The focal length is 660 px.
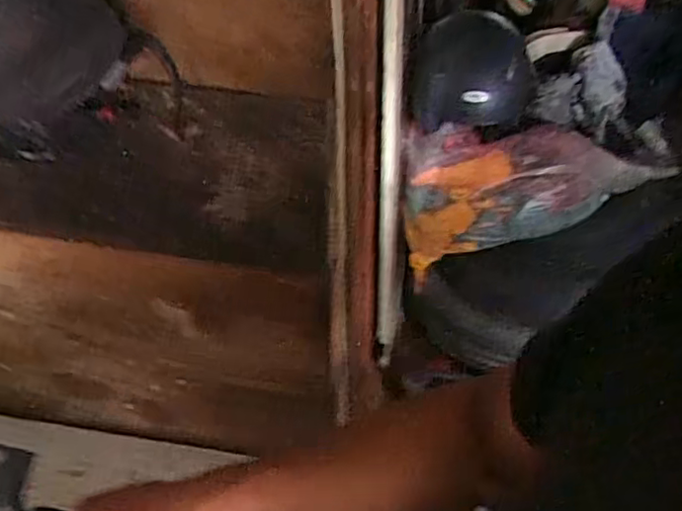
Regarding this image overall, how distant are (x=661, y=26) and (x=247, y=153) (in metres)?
1.36

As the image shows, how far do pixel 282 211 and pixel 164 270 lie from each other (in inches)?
5.79

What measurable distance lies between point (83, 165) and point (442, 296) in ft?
3.90

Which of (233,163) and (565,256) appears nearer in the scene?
(233,163)

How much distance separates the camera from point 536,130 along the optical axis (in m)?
1.36

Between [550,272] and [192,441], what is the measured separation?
3.239 feet

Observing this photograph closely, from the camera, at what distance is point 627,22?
1465mm

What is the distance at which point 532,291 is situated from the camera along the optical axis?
1.59 metres

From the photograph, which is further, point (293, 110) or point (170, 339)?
point (170, 339)

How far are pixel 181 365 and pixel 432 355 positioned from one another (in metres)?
1.00

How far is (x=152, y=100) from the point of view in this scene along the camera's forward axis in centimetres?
49.2

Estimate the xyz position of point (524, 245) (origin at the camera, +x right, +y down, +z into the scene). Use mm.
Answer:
(410, -22, 1464)

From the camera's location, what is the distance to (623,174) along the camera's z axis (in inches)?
56.83

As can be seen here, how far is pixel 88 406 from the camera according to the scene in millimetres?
858

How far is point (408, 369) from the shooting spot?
5.449 feet

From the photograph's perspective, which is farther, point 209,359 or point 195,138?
point 209,359

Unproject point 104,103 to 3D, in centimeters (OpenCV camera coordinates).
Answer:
(-17.5, -11.3, 49.5)

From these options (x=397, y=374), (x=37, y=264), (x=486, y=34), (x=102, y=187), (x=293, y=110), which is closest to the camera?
(x=293, y=110)

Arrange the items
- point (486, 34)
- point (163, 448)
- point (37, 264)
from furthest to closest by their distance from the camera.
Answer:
1. point (486, 34)
2. point (163, 448)
3. point (37, 264)

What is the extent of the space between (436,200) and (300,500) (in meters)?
1.05

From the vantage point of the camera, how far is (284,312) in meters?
0.69

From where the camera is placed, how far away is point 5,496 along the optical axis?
1.698 ft

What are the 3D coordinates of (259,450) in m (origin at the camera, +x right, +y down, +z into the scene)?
(-0.108, 0.258, 0.877)
